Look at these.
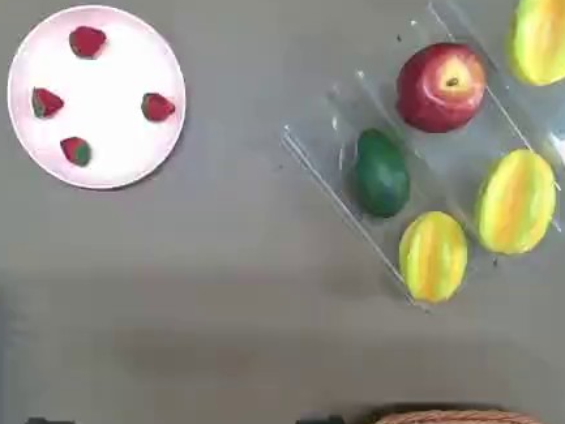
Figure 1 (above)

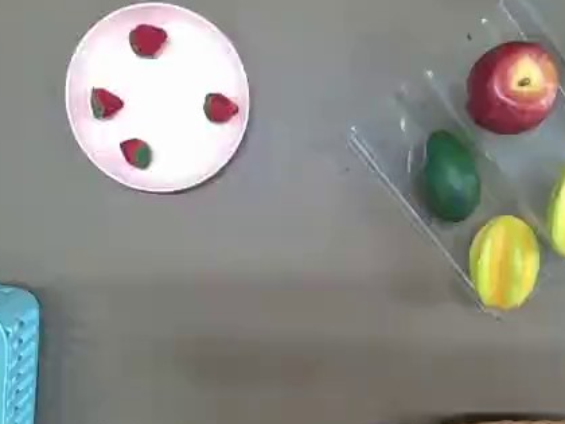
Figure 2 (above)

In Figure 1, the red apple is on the right.
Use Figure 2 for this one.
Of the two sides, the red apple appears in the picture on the right.
